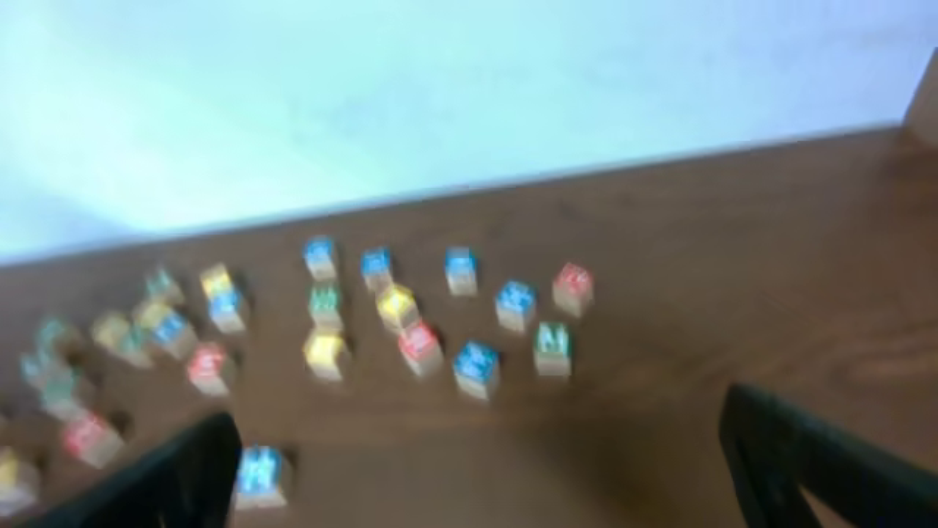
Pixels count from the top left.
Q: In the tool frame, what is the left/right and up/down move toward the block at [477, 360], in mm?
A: right by 10, down by 184
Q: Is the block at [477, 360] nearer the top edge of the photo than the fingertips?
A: yes
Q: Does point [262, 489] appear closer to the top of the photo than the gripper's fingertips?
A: no
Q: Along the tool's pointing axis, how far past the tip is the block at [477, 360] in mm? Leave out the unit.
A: 278
